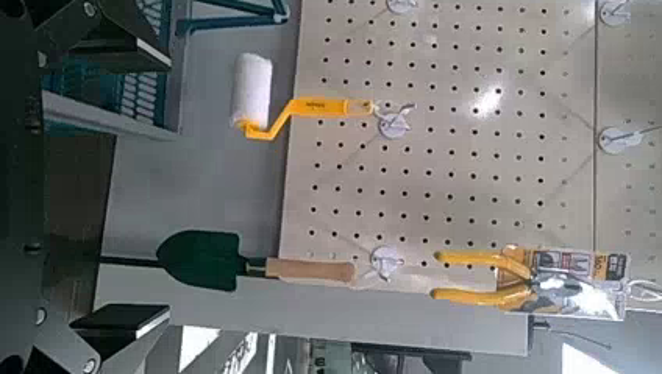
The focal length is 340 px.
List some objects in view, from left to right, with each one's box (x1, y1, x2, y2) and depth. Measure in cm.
- teal wire basket: [42, 0, 172, 128]; 37.3 cm
- yellow paint roller: [231, 53, 375, 140]; 36.4 cm
- white pegboard: [279, 0, 595, 293]; 43.7 cm
- white pegboard hook: [370, 246, 404, 282]; 42.6 cm
- white pegboard hook: [375, 103, 417, 139]; 44.1 cm
- yellow handled pliers: [431, 252, 581, 309]; 33.5 cm
- white pegboard: [596, 0, 662, 282]; 44.4 cm
- white pegboard hook: [598, 126, 662, 154]; 43.0 cm

